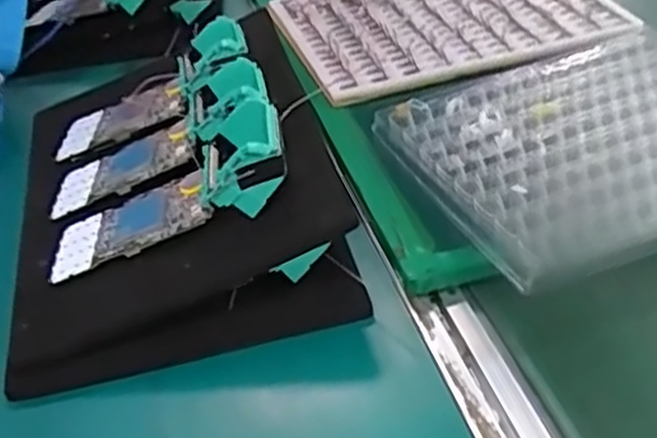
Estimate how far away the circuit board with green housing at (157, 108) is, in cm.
66.3
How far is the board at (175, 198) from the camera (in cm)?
54.5
